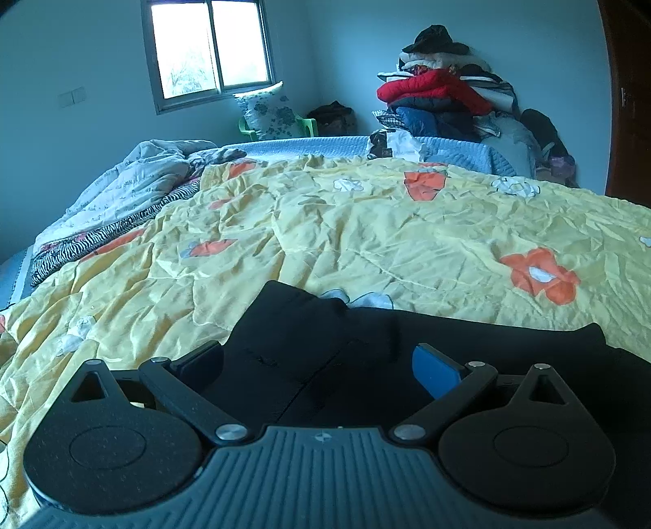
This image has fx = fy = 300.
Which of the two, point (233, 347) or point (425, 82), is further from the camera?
point (425, 82)

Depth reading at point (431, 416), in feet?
0.2ft

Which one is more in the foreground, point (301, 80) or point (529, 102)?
point (529, 102)

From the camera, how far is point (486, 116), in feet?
5.0ft

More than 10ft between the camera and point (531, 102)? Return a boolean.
false

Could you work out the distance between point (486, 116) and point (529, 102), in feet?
1.7ft

